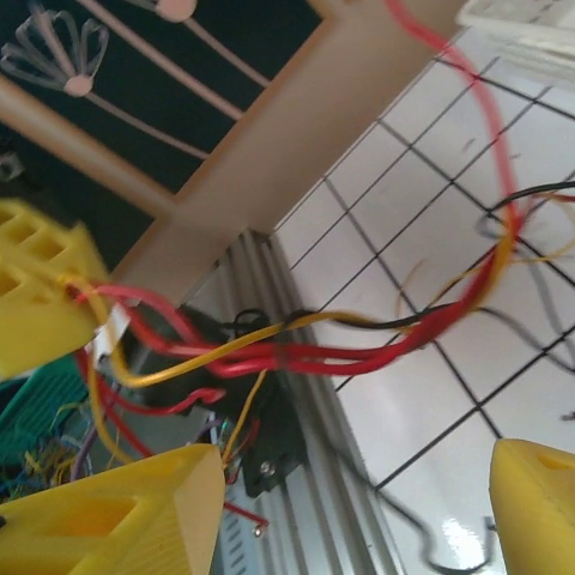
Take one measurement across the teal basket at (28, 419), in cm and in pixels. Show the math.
Physical span ≈ 7.6 cm
Opposite edges: (9, 403), (40, 438)
Span in the image = √((40 - 9)² + (438 - 403)²) = 47 px
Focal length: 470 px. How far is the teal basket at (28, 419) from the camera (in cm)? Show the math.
Depth = focal length · physical span / span in the image = 470 · 7.6 / 47 = 76.0 cm
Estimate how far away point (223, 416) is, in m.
0.447
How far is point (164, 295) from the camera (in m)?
0.745
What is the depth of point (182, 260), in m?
0.720
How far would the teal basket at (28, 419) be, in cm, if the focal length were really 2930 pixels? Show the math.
Depth = focal length · physical span / span in the image = 2930 · 7.6 / 47 = 473.8 cm
